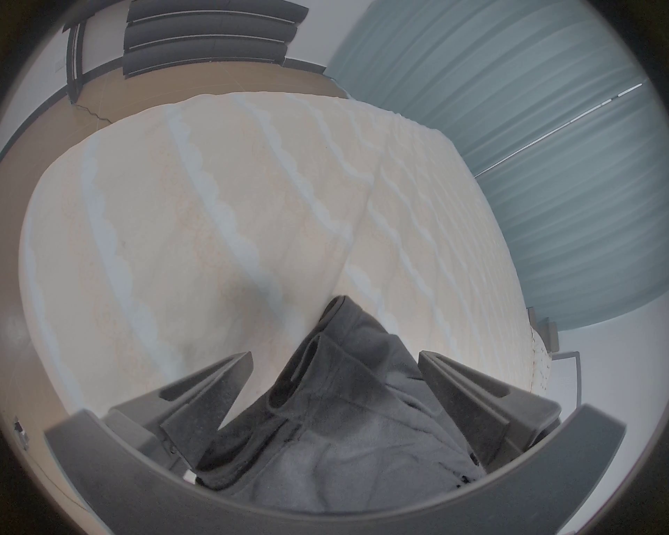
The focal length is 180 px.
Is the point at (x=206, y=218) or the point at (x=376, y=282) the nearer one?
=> point at (x=206, y=218)
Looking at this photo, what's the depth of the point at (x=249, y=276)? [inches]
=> 4.4
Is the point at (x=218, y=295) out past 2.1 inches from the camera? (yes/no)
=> Yes.
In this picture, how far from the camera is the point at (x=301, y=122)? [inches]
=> 6.8
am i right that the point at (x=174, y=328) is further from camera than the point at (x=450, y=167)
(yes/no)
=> No.
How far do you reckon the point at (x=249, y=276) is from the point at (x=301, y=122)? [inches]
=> 7.3
